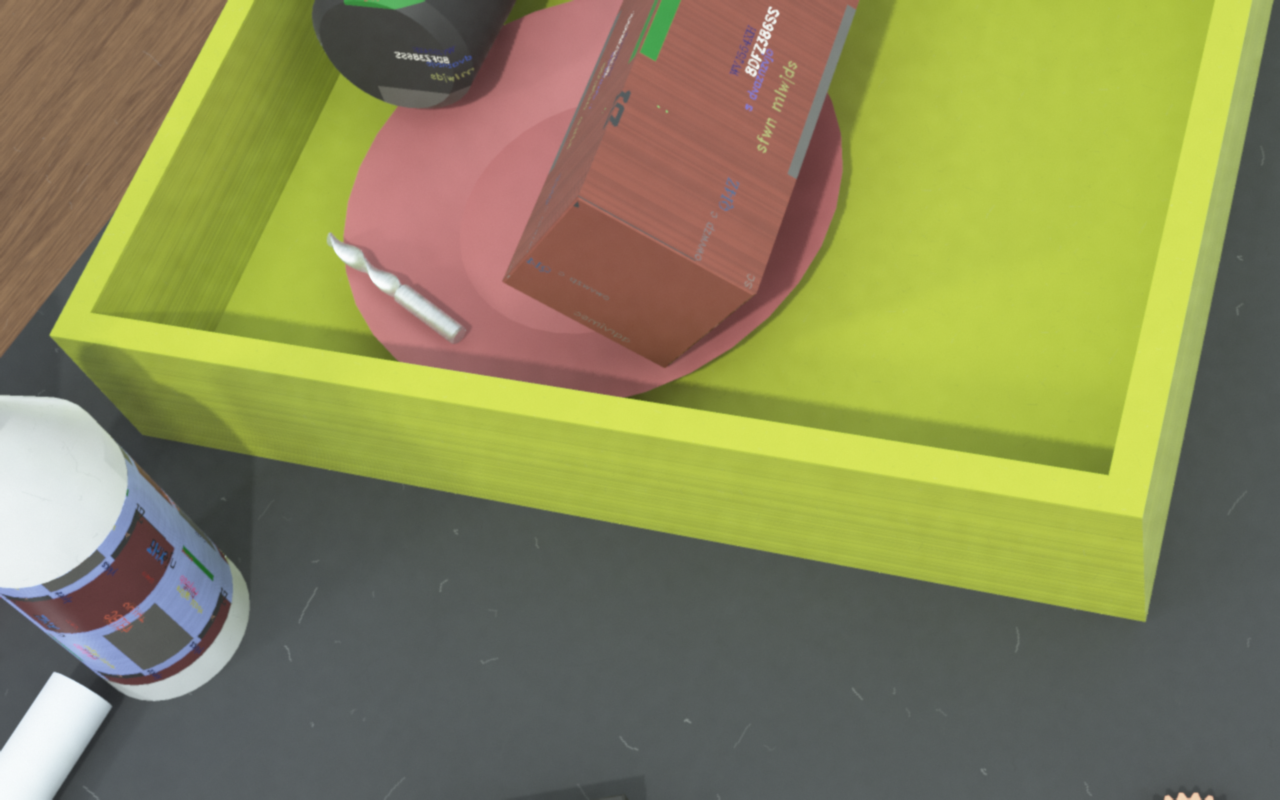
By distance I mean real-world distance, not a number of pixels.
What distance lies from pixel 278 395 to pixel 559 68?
20.2cm

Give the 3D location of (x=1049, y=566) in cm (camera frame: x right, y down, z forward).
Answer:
(13.2, 5.4, 59.2)

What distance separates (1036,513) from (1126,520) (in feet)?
0.09

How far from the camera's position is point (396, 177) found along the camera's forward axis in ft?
2.50

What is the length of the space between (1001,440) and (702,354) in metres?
0.11

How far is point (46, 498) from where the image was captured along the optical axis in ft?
1.91

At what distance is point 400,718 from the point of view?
2.145 ft

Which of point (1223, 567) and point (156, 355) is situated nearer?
point (1223, 567)

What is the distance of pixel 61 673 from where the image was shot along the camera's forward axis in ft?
2.29

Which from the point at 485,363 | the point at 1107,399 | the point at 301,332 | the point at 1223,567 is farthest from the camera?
the point at 301,332

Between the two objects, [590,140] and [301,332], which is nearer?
[590,140]

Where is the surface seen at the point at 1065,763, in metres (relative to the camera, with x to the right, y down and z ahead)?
(0.136, 0.116, 0.588)

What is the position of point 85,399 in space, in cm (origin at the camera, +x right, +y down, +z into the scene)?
(-23.1, 0.0, 76.6)

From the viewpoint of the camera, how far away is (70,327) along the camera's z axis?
27.03 inches

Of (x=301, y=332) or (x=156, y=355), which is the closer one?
(x=156, y=355)

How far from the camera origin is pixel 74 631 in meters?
0.63

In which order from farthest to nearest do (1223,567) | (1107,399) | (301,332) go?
(301,332) → (1107,399) → (1223,567)

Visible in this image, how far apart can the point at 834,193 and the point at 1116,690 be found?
0.21 metres

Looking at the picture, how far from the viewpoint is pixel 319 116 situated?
0.81m

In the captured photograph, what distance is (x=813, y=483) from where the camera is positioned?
593mm

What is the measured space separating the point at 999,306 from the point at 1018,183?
0.185ft

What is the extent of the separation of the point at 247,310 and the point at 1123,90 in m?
0.36

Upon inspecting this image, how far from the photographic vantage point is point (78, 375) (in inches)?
30.46
